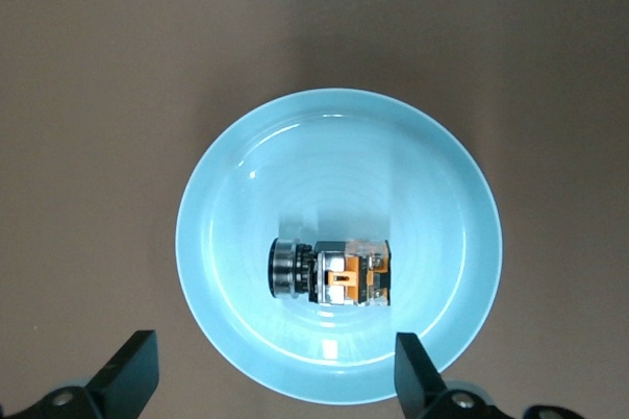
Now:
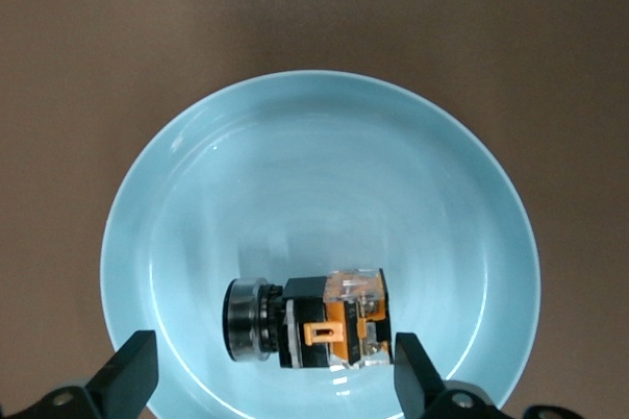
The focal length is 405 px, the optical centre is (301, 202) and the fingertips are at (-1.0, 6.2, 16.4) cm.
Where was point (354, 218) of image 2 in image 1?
[368, 200]
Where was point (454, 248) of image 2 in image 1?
[443, 227]
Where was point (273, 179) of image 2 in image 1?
[309, 167]
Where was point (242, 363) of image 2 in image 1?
[278, 299]
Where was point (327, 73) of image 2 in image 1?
[358, 92]
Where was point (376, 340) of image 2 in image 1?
[379, 286]
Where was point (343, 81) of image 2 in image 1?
[369, 99]
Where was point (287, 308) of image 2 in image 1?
[318, 258]
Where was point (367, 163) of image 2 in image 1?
[382, 160]
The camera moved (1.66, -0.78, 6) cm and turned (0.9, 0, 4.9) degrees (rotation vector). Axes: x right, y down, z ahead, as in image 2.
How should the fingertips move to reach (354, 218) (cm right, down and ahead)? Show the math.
In image 1: (368, 200)
Lens distortion: small
With the camera's turn undone = (368, 200) rotated by (-0.9, 0, -4.9) degrees = (368, 201)
Parallax in y = 201 − 218 = -17 px
Pixels from centre = 201 − 202 = -1 px
Depth = (focal length × move down − pixels from centre × move ahead) / parallax = (405 × (-0.78) − (-1) × 6) / (-17) = (-315.9 − (-6)) / (-17) = -309.9 / (-17) = 18.2 cm
Right of the camera = (x − centre x) × depth / focal length = (354 − 301) × 18.2 / 405 = 2.4 cm
Down from the camera = (y − centre y) × depth / focal length = (218 − 202) × 18.2 / 405 = 0.7 cm
From the fingertips = (right, down, depth) − fingertips = (2.4, 0.7, 18.2) − (-1.0, 6.2, 16.4) = (3.4, -5.5, 1.8) cm
Would closing now pinch that exact spot? no
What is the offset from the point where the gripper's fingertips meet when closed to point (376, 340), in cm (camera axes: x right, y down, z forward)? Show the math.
In image 1: (379, 286)
Lens distortion: small
With the camera's turn undone = (379, 286) rotated by (-0.9, 0, -4.9) degrees = (386, 286)
Parallax in y = 286 − 340 = -54 px
Pixels from centre = 286 − 202 = 84 px
Depth = (focal length × move down − pixels from centre × move ahead) / parallax = (405 × (-0.78) − 84 × 6) / (-54) = (-315.9 − 504) / (-54) = -819.9 / (-54) = 15.2 cm
Right of the camera = (x − centre x) × depth / focal length = (376 − 301) × 15.2 / 405 = 2.8 cm
Down from the camera = (y − centre y) × depth / focal length = (340 − 202) × 15.2 / 405 = 5.2 cm
From the fingertips = (right, down, depth) − fingertips = (2.8, 5.2, 15.2) − (-1.0, 6.2, 16.4) = (3.8, -1.0, -1.2) cm
Would closing now pinch that exact spot? maybe
